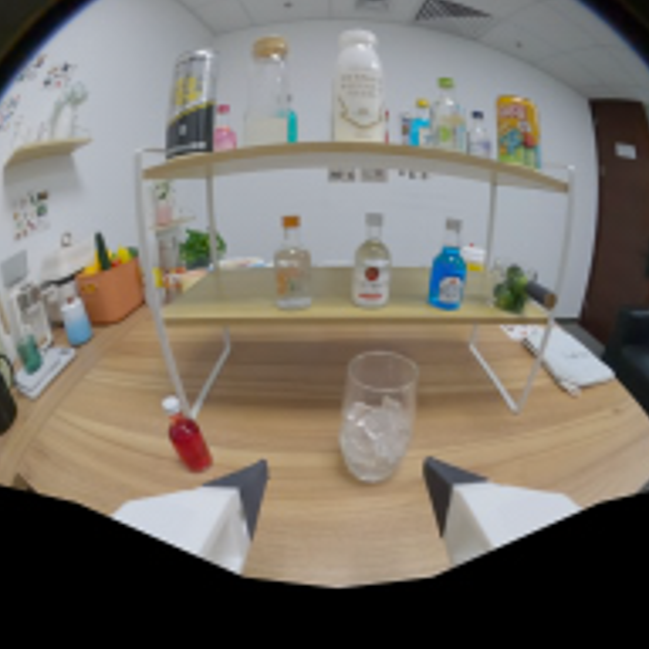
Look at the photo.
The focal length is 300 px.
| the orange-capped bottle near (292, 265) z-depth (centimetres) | 29 |
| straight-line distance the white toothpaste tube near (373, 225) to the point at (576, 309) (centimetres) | No white toothpaste tube visible. |
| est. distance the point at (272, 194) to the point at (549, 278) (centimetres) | 245 |
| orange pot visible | Yes. |
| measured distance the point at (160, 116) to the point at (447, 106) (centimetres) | 168 |
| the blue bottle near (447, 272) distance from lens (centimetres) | 29 |
